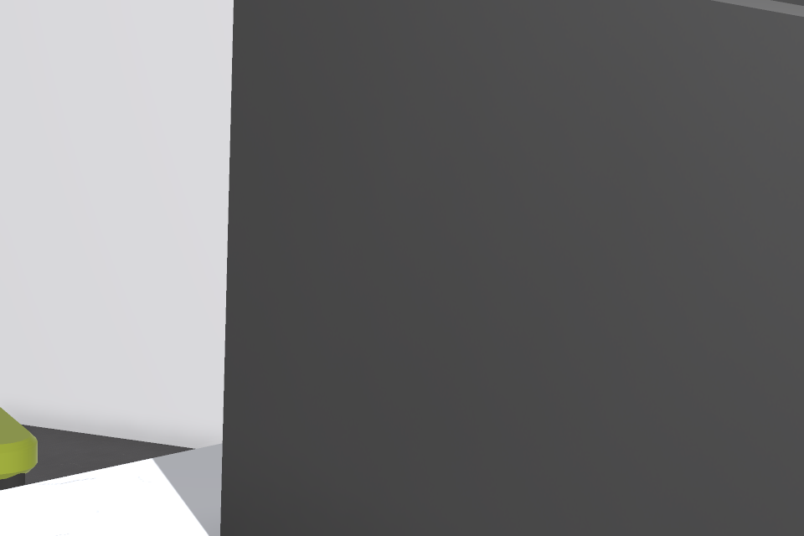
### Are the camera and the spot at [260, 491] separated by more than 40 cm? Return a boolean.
true

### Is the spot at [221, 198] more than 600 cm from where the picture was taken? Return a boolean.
false

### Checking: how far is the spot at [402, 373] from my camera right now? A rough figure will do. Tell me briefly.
The camera is 73 cm from the spot at [402, 373].

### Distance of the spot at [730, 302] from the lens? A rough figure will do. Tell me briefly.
Its depth is about 62 cm.

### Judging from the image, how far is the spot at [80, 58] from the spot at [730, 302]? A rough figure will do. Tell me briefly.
Estimated: 374 cm.

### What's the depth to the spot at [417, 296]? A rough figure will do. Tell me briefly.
Close to 72 cm.

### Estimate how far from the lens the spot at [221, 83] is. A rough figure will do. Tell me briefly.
It's 424 cm away.

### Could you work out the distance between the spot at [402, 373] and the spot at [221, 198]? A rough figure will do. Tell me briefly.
Approximately 355 cm.

